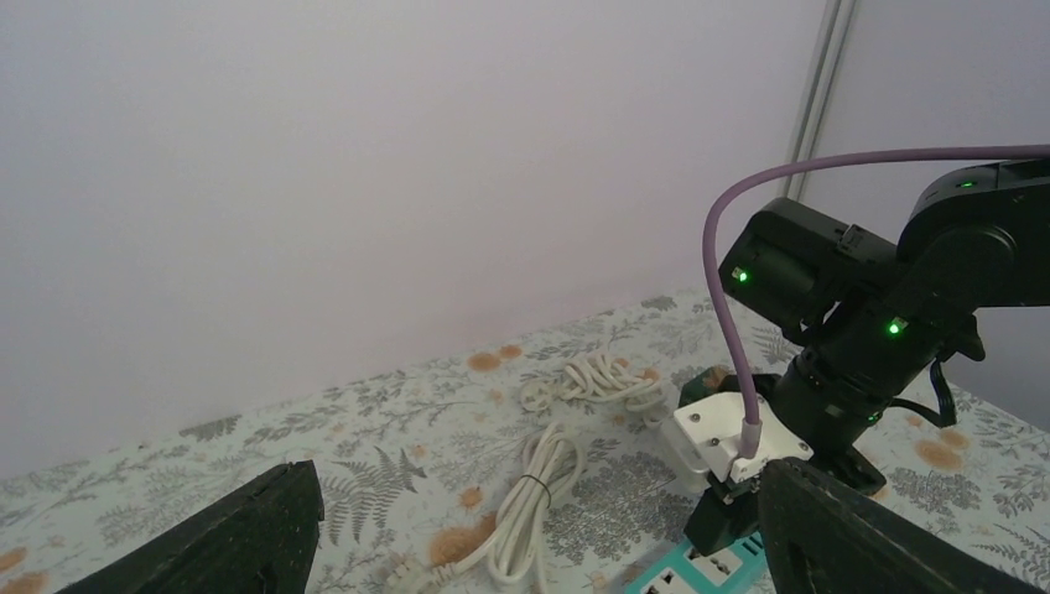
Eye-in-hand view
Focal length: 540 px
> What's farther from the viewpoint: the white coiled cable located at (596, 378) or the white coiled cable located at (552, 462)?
The white coiled cable located at (596, 378)
